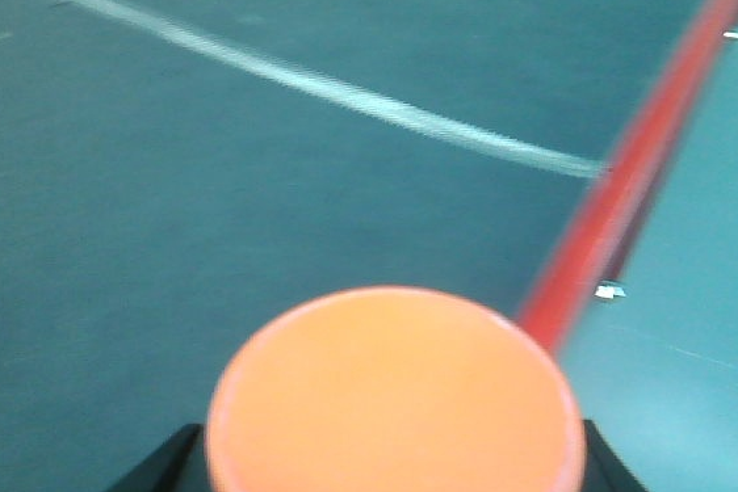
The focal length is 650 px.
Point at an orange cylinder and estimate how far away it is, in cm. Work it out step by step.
Location: (397, 446)
Opposite edges: (208, 455), (583, 455)
Span in pixels = 583 - 208 = 375 px
True span ~ 4.7 cm
Distance from the camera = focal length * true span / span in pixels = 650 * 4.7 / 375 = 8.1 cm
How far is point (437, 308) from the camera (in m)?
0.101
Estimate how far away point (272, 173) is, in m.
0.743
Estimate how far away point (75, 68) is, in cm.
79.6
